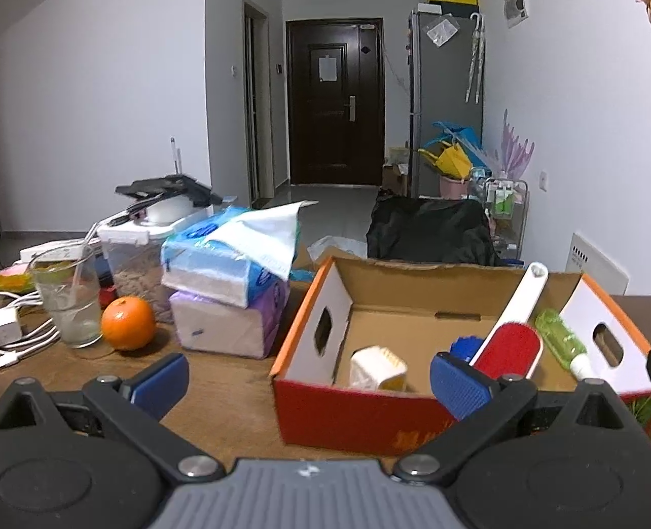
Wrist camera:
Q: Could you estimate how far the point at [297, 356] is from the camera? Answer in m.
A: about 0.291 metres
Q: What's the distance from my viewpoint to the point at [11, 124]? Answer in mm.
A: about 2577 millimetres
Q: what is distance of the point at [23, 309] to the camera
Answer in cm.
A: about 45.0 centimetres
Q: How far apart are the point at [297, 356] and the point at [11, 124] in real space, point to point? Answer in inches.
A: about 160.3 inches
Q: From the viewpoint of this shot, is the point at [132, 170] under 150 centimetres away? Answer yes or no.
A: no
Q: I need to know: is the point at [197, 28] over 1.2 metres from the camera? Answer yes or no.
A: yes
